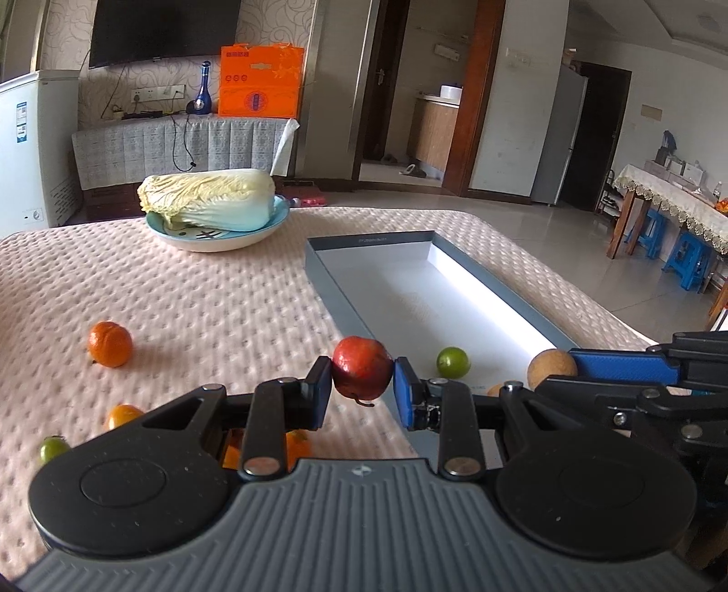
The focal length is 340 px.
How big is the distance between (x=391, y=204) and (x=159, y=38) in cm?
191.8

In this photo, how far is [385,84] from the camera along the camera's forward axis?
311.1 cm

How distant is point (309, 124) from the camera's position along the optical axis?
1.963 meters

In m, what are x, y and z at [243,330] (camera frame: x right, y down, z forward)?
(-0.106, 0.039, 0.287)

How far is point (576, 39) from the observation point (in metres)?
3.069

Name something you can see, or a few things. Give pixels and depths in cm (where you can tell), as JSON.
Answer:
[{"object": "grey box", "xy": [346, 314], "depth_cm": 28.0}, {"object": "small green fruit", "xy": [53, 447]}, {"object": "cabbage", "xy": [207, 201], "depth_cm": 39.3}, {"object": "green lime", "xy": [452, 362], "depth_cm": 25.6}, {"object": "red apple", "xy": [362, 374], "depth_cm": 14.6}, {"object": "kiwi", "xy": [551, 368], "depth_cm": 12.4}]

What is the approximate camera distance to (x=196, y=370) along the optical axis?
23.7cm

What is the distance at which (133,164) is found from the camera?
1365 millimetres

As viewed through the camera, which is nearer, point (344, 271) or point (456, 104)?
point (344, 271)

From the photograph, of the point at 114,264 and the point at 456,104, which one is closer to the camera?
the point at 114,264

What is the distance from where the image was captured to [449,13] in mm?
2772

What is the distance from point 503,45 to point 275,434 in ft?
9.787

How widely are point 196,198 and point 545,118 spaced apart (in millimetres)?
3210

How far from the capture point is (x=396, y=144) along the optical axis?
3517 mm

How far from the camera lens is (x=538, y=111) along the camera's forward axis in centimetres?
248.1

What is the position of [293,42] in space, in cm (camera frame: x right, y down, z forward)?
(-42.9, -149.0, 166.0)

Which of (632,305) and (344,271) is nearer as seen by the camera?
(344,271)

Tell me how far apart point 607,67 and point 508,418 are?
504.4 cm
